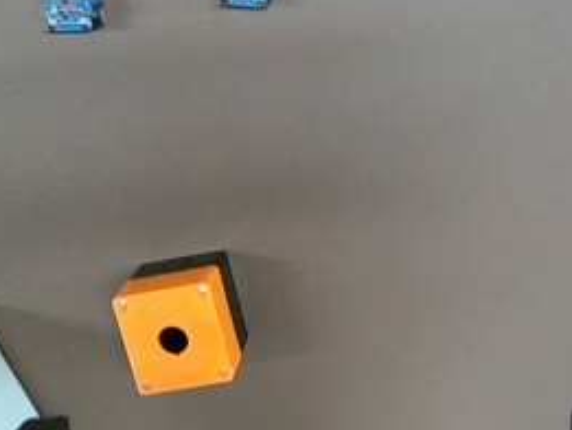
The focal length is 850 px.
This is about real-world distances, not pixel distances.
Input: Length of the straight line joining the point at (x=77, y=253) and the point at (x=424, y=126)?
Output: Around 28.6 centimetres
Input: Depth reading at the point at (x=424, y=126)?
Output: Around 61.6 centimetres
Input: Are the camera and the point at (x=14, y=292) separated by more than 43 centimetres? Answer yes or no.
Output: Yes
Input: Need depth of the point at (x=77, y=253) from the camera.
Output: Around 68.6 centimetres
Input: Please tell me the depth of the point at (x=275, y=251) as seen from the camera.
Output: Around 66.4 centimetres
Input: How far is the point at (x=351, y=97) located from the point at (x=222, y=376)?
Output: Around 22.1 centimetres
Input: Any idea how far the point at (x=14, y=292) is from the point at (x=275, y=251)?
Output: Around 21.1 centimetres
